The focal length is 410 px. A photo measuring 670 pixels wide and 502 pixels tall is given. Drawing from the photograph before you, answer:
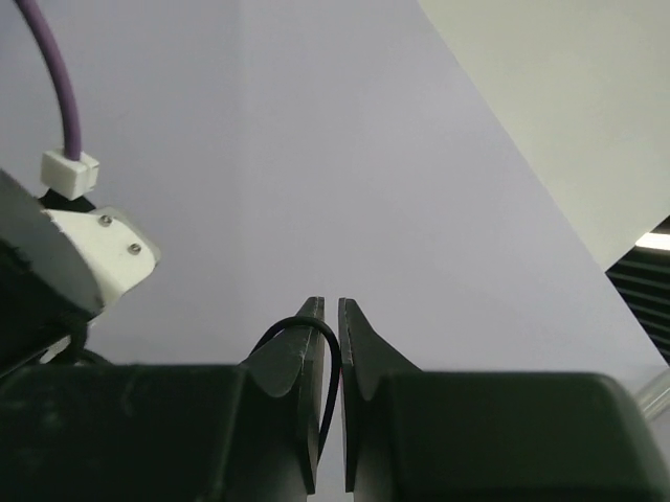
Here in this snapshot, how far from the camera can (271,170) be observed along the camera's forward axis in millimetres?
621

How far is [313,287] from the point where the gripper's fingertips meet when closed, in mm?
504

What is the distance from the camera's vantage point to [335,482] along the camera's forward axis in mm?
697

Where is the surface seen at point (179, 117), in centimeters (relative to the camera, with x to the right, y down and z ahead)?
(-22.9, -19.4, 59.4)

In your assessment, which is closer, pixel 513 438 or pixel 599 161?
pixel 513 438

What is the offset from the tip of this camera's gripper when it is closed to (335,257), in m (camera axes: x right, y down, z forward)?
(0.001, -0.006, 0.501)

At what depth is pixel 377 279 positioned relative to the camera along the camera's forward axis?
2.176 ft

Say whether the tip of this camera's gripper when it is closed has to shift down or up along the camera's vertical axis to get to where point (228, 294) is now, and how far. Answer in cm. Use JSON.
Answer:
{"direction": "down", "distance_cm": 5.0}

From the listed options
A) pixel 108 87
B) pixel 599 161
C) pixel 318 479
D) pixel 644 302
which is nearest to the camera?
pixel 108 87

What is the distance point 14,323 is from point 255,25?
60.0 centimetres

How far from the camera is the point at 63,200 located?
199mm

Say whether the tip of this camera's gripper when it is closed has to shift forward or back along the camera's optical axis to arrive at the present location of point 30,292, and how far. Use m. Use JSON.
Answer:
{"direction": "back", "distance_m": 0.044}

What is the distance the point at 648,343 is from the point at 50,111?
3.373ft

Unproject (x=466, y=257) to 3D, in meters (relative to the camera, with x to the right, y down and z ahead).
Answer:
(0.214, 0.012, 0.675)

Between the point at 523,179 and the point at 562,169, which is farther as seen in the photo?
the point at 562,169

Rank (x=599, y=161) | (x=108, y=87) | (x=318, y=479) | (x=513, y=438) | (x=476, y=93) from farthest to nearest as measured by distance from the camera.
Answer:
1. (x=599, y=161)
2. (x=318, y=479)
3. (x=476, y=93)
4. (x=108, y=87)
5. (x=513, y=438)

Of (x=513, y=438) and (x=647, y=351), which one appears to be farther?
(x=647, y=351)

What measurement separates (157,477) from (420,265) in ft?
2.15

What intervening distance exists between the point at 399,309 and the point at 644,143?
0.56 meters

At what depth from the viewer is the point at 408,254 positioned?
66.4cm

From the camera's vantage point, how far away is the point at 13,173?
22.44 inches

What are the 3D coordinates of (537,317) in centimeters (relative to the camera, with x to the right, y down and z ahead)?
(34.5, 11.5, 70.0)

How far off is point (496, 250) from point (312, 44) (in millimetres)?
436

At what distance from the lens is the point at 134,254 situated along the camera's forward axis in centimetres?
20.6

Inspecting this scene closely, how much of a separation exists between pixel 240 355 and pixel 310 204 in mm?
262

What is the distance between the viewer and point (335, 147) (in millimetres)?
630

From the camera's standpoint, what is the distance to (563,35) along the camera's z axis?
0.71 m
